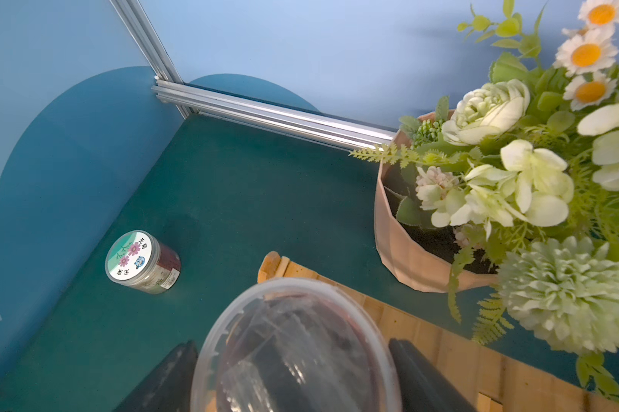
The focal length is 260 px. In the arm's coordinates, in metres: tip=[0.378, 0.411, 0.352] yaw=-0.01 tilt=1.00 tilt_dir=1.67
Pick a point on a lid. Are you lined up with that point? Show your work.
Lid: pixel (295, 382)
Going straight down, the gripper lands at: (286, 359)
Offset right in the picture ≈ 0.005 m
Offset up in the picture ≈ -0.006 m
Picture right, in the arm's axes = (cos(yaw), sin(yaw)) = (cos(-0.01), sin(-0.01)) = (1.000, -0.010)
Picture up, in the arm's axes = (-sin(yaw), cos(yaw)) = (0.010, 1.000)
Move = offset right × picture right + offset up × picture up = 0.005 × (1.000, -0.010) + (-0.006) × (0.010, 1.000) = (0.005, -0.006) m
Target = tip + move = (0.378, 0.411) + (0.005, -0.006) = (0.383, 0.405) m
Length of the move = √(0.005² + (-0.006)²) = 0.008 m
Lined up (within 0.02 m)? 0.008 < 0.02, so yes
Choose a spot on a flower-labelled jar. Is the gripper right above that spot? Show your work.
Flower-labelled jar: pixel (143, 263)
Going straight down, the gripper lands at: (286, 359)
Offset right in the picture ≈ -0.266 m
Offset up in the picture ≈ 0.134 m
Picture right, in the arm's axes = (cos(yaw), sin(yaw)) = (cos(-0.01), sin(-0.01)) = (1.000, -0.010)
Picture up, in the arm's axes = (-sin(yaw), cos(yaw)) = (0.010, 1.000)
Move = offset right × picture right + offset up × picture up = -0.266 × (1.000, -0.010) + 0.134 × (0.010, 1.000) = (-0.265, 0.137) m
Target = tip + move = (0.378, 0.411) + (-0.265, 0.137) = (0.113, 0.548) m
Length of the move = √((-0.265)² + 0.137²) = 0.298 m
Lined up (within 0.02 m)? 0.298 ≥ 0.02, so no
